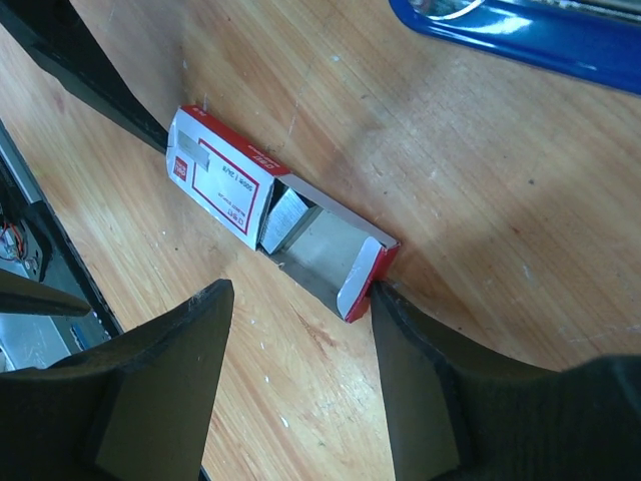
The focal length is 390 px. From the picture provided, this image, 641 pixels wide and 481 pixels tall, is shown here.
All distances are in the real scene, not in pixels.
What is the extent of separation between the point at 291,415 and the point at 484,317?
0.423ft

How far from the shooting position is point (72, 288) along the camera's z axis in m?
0.381

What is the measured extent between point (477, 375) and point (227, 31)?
0.163m

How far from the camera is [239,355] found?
22.7 centimetres

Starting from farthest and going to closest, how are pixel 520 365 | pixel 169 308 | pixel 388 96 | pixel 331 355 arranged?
pixel 169 308 > pixel 331 355 > pixel 388 96 > pixel 520 365

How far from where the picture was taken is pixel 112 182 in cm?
26.8

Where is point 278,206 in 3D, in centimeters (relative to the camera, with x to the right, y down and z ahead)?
(-1.6, -1.3, 15.9)

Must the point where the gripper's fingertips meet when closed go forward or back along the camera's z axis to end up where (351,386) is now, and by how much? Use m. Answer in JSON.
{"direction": "forward", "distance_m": 0.028}

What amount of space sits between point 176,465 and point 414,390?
0.193ft

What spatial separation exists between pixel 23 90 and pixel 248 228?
0.958ft

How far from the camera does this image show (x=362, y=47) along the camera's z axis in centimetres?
12.9

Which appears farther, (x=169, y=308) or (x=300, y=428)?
(x=169, y=308)

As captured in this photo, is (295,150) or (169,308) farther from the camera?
(169,308)

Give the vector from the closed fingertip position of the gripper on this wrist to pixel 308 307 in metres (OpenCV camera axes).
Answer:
(0.002, 0.012, 0.031)

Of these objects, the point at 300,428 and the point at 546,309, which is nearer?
the point at 546,309

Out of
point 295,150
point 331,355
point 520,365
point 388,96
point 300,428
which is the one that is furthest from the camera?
point 300,428

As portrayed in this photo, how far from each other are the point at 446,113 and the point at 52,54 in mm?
143

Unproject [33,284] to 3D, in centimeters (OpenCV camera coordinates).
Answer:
(-13.1, 2.1, 17.7)

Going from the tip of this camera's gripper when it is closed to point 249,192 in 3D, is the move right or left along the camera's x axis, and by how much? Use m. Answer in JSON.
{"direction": "left", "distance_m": 0.022}

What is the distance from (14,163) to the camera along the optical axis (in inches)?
15.73

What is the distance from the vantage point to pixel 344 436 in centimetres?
19.0

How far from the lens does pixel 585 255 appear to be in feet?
0.347

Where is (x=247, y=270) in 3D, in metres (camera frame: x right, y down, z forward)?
(-0.036, 0.016, 0.200)

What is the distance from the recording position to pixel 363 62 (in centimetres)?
13.1

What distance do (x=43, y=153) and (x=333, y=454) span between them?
337mm

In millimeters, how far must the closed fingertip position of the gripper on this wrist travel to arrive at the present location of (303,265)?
21

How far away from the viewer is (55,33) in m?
0.137
